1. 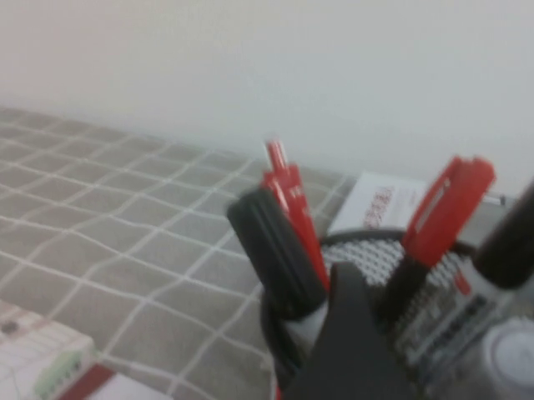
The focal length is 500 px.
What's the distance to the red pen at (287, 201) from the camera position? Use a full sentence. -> In camera coordinates, the red pen at (287, 201) has a depth of 6.5 inches.
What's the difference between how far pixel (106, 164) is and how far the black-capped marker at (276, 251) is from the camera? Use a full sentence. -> Along the optical axis, pixel (106, 164) is offset behind the black-capped marker at (276, 251) by 11.9 inches.
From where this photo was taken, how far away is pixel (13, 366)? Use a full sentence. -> Pixel (13, 366) sits 8.4 inches from the camera.
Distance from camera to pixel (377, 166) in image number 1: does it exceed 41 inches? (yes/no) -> no
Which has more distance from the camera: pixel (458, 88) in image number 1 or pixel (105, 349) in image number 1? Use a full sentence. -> Of the two, pixel (105, 349) in image number 1 and pixel (458, 88) in image number 1, the farther is pixel (458, 88) in image number 1.
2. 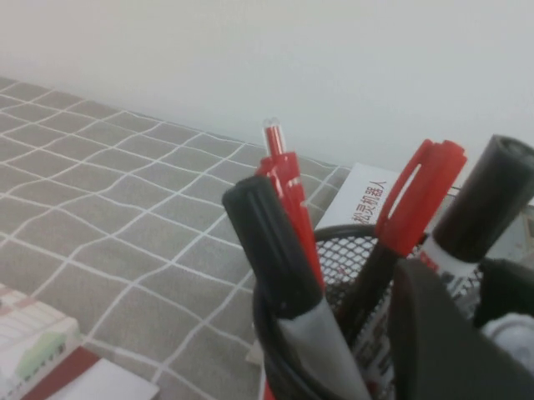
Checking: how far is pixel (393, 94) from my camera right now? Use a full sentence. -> From the viewpoint of this photo, pixel (393, 94) is 15.7 inches away.
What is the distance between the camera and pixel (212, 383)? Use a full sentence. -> The depth of pixel (212, 383) is 8.8 inches.
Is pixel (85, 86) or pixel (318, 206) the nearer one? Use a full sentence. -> Between pixel (85, 86) and pixel (318, 206), the one closer to the camera is pixel (318, 206).
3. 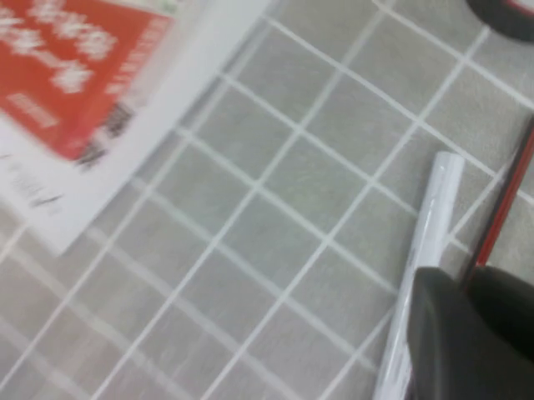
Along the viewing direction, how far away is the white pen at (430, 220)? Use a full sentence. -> The range from the camera to the white pen at (430, 220) is 10.4 inches.
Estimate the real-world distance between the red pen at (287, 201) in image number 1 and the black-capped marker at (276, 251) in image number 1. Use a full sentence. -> A string stretched from the red pen at (287, 201) in image number 1 to the black-capped marker at (276, 251) in image number 1 would measure 1.1 inches.
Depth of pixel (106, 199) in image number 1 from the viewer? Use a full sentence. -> From where the picture was taken, pixel (106, 199) in image number 1 is about 15.1 inches away.
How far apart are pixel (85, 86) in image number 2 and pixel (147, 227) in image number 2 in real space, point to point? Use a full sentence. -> The actual distance between pixel (85, 86) in image number 2 and pixel (147, 227) in image number 2 is close to 10.6 inches.
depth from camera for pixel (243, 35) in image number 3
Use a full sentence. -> Measured from the camera, pixel (243, 35) in image number 3 is 11.1 inches away.
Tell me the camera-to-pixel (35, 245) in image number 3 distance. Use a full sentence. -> Pixel (35, 245) in image number 3 lies at roughly 11.7 inches from the camera.
